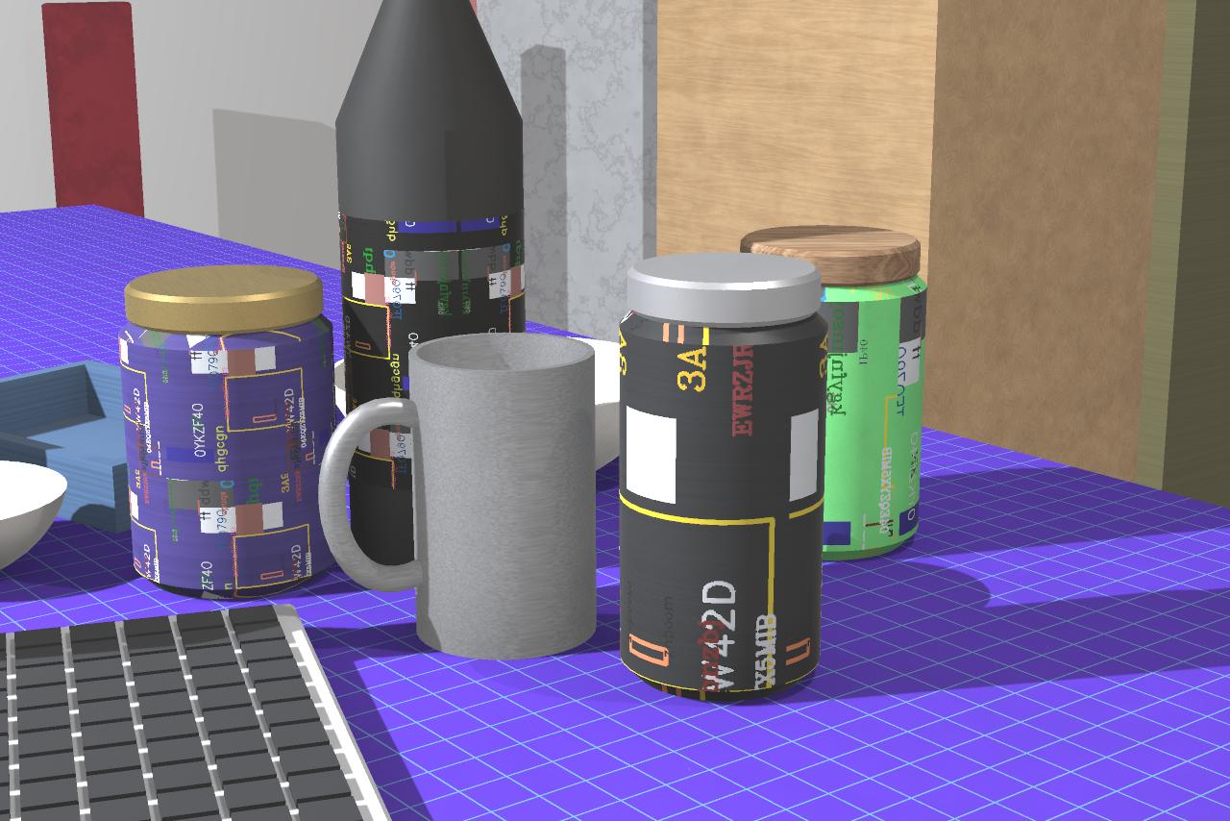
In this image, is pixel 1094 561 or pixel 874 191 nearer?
pixel 1094 561

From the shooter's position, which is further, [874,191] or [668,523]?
[874,191]

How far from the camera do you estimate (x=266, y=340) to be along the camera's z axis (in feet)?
2.430

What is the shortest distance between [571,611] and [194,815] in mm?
200

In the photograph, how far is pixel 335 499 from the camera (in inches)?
27.12

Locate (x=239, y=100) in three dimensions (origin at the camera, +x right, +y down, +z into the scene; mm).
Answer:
(-839, -693, 4235)

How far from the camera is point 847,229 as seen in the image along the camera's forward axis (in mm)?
835

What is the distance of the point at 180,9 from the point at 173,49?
3.45 inches

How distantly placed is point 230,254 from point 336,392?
29.08 inches

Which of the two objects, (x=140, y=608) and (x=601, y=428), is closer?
(x=140, y=608)

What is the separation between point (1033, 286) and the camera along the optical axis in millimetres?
2443

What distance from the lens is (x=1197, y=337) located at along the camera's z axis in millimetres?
2116

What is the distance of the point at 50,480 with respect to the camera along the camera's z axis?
0.822 meters

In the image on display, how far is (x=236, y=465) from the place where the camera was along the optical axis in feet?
2.444

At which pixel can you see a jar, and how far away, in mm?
[227,428], 741 mm

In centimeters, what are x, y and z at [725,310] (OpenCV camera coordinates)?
(3.6, -3.3, 62.4)

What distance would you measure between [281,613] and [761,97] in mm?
1891

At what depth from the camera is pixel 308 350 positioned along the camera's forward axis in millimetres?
754
